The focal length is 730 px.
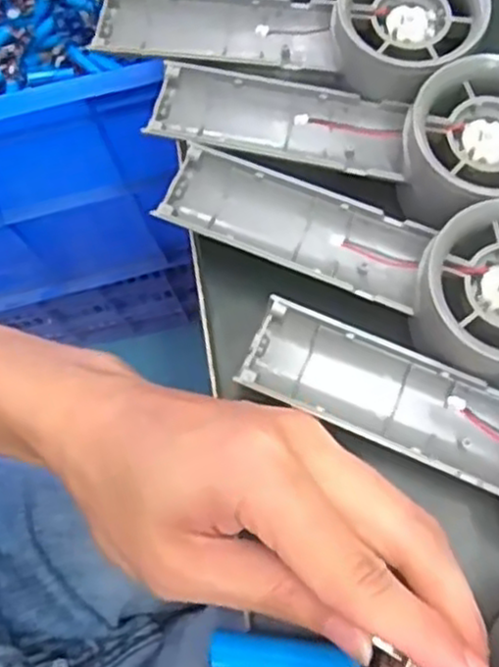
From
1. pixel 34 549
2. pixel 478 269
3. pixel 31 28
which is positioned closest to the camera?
pixel 478 269

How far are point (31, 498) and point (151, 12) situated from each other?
27.5 cm

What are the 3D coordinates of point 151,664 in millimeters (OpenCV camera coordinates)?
(-53, 178, 415)

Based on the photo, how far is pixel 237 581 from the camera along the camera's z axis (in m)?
0.22

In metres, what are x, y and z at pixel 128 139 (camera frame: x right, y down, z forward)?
(-0.089, -0.143, 0.529)

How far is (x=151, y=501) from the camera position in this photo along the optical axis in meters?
0.22

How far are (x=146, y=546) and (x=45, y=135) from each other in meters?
0.36

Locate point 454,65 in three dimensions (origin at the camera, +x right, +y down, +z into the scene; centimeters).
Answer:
(7.6, -9.9, 25.9)

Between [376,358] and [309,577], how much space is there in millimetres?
87

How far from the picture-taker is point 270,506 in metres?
0.21

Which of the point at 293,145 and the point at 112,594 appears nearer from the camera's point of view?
the point at 293,145

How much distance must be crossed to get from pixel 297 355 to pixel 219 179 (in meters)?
0.08

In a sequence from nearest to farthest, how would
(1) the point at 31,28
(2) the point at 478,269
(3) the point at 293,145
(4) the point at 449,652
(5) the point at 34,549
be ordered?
(4) the point at 449,652 → (2) the point at 478,269 → (3) the point at 293,145 → (5) the point at 34,549 → (1) the point at 31,28

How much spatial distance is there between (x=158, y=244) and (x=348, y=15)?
0.47 meters

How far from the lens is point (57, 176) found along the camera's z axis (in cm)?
56.9

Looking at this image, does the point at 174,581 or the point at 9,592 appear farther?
the point at 9,592

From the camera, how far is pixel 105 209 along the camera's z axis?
61.3 centimetres

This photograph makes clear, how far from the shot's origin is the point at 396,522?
0.22 m

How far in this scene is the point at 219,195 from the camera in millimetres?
288

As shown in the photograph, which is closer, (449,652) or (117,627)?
(449,652)

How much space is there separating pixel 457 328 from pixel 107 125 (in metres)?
0.35

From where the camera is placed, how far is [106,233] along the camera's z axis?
66.7cm

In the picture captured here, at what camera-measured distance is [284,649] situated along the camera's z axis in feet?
0.84
